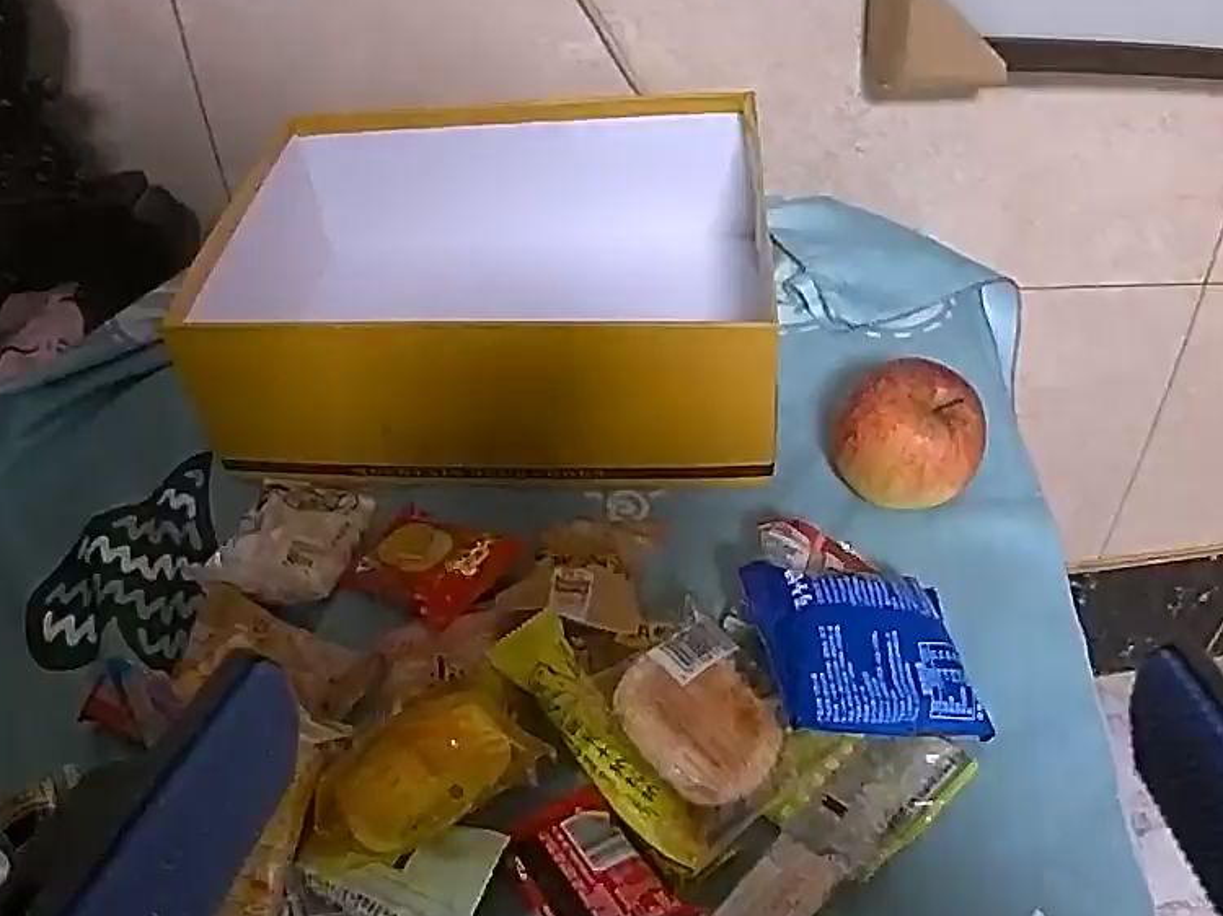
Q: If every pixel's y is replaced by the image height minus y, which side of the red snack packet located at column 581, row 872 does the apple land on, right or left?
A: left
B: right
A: B: right
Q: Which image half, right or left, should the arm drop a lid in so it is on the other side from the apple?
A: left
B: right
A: A: left
